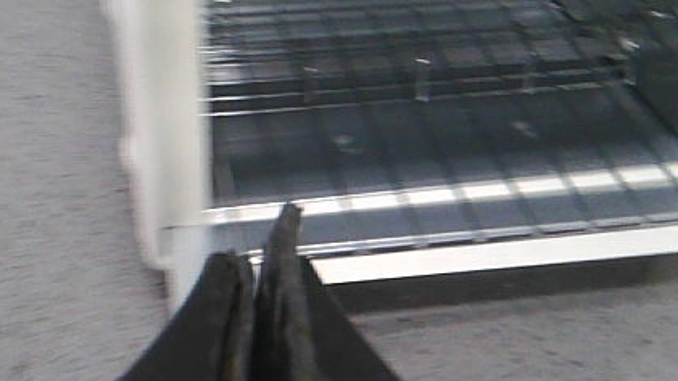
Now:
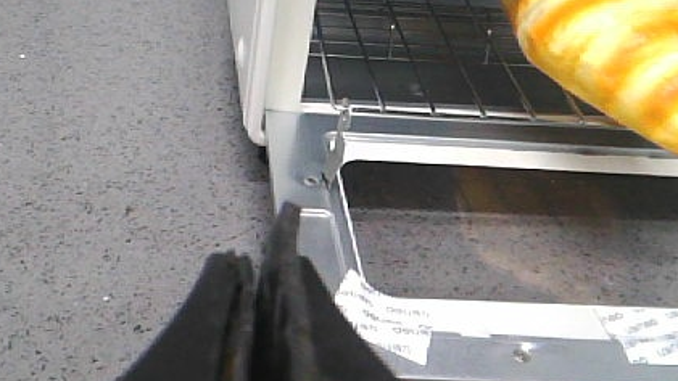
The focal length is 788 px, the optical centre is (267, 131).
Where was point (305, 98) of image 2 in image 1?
[215, 203]
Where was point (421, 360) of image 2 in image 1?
out of view
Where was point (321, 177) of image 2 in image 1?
hidden
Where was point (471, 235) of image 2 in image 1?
[420, 344]
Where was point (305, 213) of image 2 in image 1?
out of view
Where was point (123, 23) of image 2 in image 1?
[0, 70]
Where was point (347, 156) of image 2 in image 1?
hidden
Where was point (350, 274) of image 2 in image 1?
out of view
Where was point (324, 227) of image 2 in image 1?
out of view
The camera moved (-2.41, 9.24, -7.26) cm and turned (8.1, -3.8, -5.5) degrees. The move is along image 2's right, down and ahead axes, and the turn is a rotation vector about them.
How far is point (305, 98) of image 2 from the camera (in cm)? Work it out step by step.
Match in image 1: (215, 203)
Lens distortion: small
Without the rotation = (215, 203) rotated by (-8.1, 3.8, 5.5) degrees = (255, 314)
Disparity in y = 314 - 98 = 216 px
Pixels from centre = 314 - 131 = 183 px
Depth = (focal length * move down - pixels from centre * move ahead) / disparity = (788 * 9.24 - 183 * (-7.26)) / 216 = (7281.12 - (-1328.58)) / 216 = 8609.7 / 216 = 39.9 cm
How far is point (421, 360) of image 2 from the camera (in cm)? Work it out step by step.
Match in image 1: out of view, so can't triangulate
Depth by eye ≈ 27.2 cm
